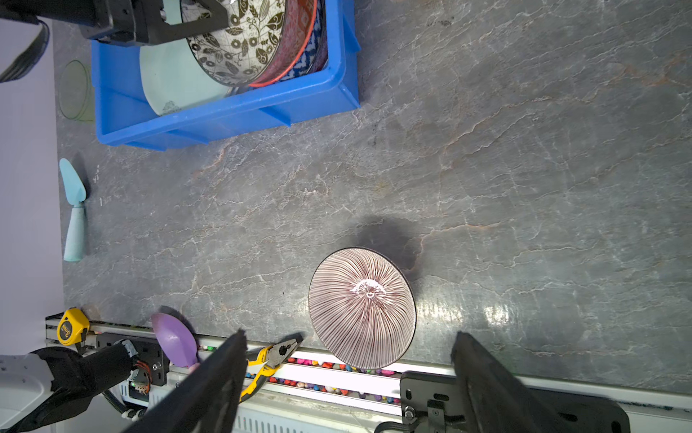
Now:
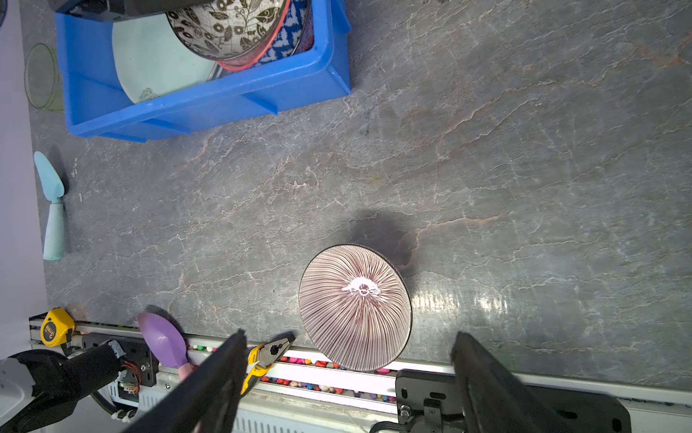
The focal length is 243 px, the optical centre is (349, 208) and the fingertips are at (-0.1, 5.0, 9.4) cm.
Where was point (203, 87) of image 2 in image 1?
[224, 102]
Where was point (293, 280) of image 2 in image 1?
[302, 283]
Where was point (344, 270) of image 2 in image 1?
[351, 273]
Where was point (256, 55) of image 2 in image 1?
[276, 74]
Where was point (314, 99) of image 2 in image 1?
[325, 112]
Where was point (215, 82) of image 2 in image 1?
[235, 97]
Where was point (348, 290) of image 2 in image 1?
[355, 292]
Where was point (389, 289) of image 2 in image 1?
[394, 291]
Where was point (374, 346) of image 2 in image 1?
[380, 346]
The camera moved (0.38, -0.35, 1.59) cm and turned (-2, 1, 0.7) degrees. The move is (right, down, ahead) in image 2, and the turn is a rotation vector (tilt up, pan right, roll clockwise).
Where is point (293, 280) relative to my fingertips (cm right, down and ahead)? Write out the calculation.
Match in image 1: (302, 283)
Lens distortion: small
Without the rotation = (302, 283) rotated by (2, -1, -0.7) degrees = (299, 275)
Shift in x = 299 - 293 = 6 px, too small to triangulate
Depth ≈ 31.7 cm
Right of the camera ≈ -7.3 cm
Down from the camera ≈ 8.8 cm
From the fingertips = (right, down, depth) - fingertips = (-7.3, 8.8, 31.7) - (-0.1, 5.0, 9.4) = (-7.2, 3.8, 22.3) cm
Is that point where the fingertips would close? no
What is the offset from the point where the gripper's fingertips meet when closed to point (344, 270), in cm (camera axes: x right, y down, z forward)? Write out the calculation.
Match in image 1: (351, 273)
Lens distortion: small
Without the rotation = (351, 273) rotated by (2, -1, -0.7) degrees = (347, 264)
Shift in y = 264 - 270 = -6 px, too small to triangulate
Depth ≈ 25.9 cm
Right of the camera ≈ -0.6 cm
Down from the camera ≈ 6.2 cm
From the fingertips = (right, down, depth) - fingertips = (-0.6, 6.2, 25.9) - (-0.1, 5.0, 9.4) = (-0.5, 1.2, 16.5) cm
Is that point where the fingertips would close? no
